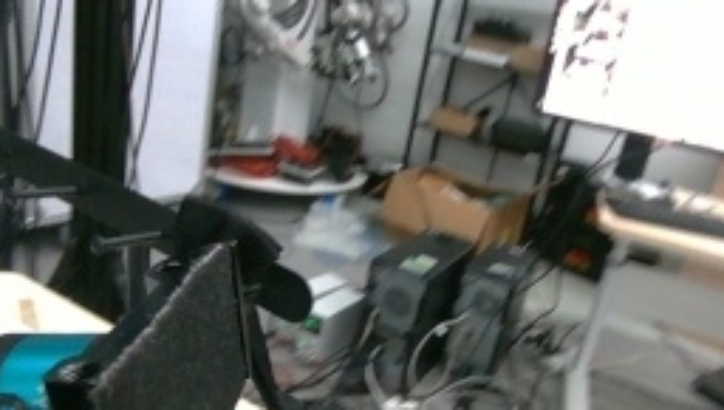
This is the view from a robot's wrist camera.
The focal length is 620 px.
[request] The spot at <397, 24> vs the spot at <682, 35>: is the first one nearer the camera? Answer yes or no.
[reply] no
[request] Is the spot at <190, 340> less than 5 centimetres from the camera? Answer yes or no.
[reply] no
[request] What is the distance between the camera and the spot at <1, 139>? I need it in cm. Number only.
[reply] 37
